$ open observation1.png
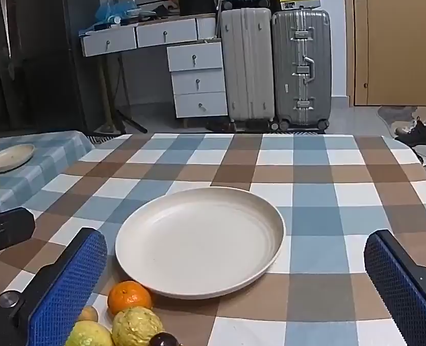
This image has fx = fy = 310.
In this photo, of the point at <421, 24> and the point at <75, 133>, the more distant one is the point at <421, 24>.
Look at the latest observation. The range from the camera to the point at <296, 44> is 1.76 m.
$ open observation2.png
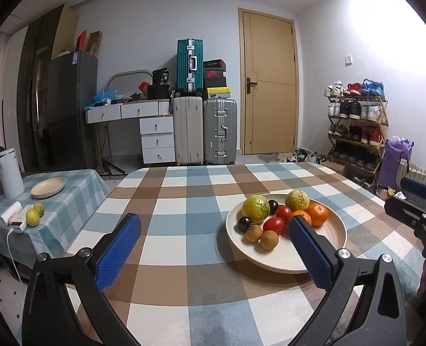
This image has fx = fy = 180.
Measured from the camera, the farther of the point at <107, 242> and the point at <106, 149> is the point at <106, 149>.
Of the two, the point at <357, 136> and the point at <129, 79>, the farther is the point at <129, 79>.
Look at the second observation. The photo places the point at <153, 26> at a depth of 1.80 m.
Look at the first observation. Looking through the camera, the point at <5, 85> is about 2.29 m away.
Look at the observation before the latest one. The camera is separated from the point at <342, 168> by 0.51 m.
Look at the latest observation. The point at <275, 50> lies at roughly 2.37 m from the camera.
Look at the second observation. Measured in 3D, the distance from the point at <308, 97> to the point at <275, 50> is 1.01 m.
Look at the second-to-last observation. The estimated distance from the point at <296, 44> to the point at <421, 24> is 1.31 m.
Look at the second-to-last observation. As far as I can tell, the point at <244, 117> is 2.07 m from the camera.
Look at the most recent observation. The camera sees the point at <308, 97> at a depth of 2.62 m.
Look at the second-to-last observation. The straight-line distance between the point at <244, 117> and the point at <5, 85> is 2.15 m.
